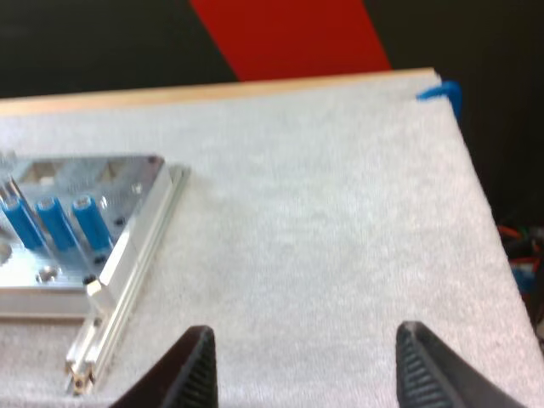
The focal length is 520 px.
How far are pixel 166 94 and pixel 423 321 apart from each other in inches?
20.12

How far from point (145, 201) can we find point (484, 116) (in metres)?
0.875

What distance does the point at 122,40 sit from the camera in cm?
103.2

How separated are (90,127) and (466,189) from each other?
18.94 inches

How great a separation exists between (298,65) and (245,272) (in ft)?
2.247

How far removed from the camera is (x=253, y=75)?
107.2cm

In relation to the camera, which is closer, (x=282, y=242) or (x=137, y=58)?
(x=282, y=242)

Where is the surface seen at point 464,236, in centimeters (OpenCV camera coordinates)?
(17.1, 2.3, 47.8)

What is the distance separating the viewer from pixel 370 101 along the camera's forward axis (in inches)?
26.59

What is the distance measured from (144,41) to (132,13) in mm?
57

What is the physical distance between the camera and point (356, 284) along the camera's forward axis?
1.464 ft

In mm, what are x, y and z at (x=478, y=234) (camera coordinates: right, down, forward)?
(183, 20, 478)

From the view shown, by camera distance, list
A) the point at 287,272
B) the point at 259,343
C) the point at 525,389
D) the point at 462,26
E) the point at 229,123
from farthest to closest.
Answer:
1. the point at 462,26
2. the point at 229,123
3. the point at 287,272
4. the point at 259,343
5. the point at 525,389

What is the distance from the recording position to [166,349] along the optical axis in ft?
1.358

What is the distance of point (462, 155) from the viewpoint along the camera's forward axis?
0.572 meters

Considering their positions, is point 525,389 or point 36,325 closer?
point 525,389

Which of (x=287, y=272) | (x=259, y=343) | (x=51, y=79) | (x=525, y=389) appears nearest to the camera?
(x=525, y=389)

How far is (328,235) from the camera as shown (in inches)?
19.46

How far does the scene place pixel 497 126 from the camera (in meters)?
1.132

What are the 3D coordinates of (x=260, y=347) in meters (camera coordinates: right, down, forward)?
(-0.014, 0.106, 0.407)

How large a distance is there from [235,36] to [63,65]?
365mm

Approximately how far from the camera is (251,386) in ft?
1.254

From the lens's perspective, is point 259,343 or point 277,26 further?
point 277,26
